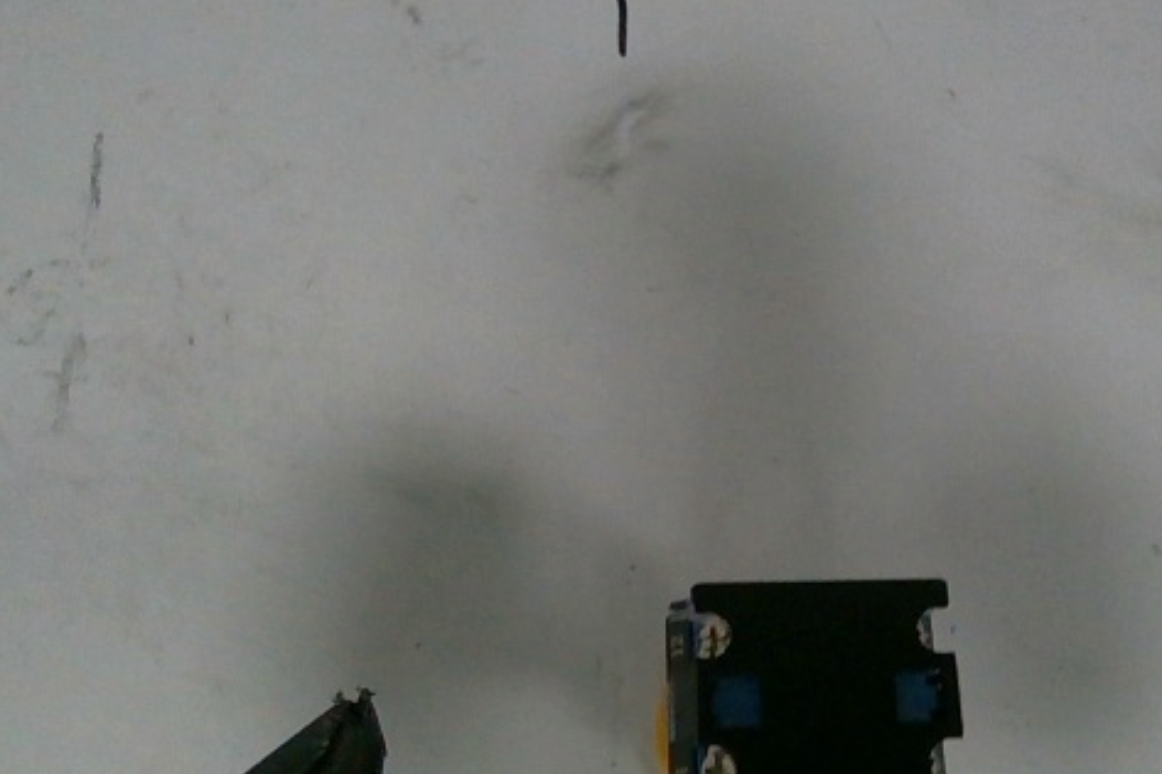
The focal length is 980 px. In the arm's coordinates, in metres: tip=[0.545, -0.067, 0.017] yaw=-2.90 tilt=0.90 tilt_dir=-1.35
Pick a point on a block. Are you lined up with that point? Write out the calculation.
Block: at (819, 706)
Spot straight below the gripper: (744, 732)
Gap right in the picture ≈ 0.009 m
Gap up in the picture ≈ 0.003 m
Picture right, in the arm's axes = (cos(yaw), sin(yaw)) = (cos(-2.90), sin(-2.90)) = (-0.971, -0.239)
Picture up, in the arm's axes = (-sin(yaw), cos(yaw)) = (0.239, -0.971)
Move = gap right × picture right + gap up × picture up = 0.009 × (-0.971, -0.239) + 0.003 × (0.239, -0.971) = (-0.008, -0.005) m
Target = tip + move = (0.545, -0.067) + (-0.008, -0.005) = (0.537, -0.072) m
Distance to move = √((-0.008)² + (-0.005)²) = 0.009 m
Lined up (within 0.02 m)? 0.009 < 0.02, so yes
